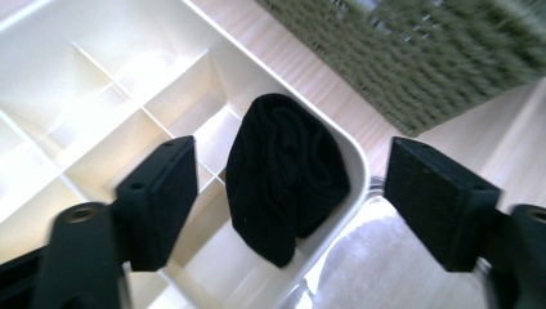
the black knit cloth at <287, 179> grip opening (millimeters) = 64
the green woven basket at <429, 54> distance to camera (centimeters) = 17
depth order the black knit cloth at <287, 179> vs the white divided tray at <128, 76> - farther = white divided tray
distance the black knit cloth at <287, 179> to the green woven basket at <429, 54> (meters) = 0.12
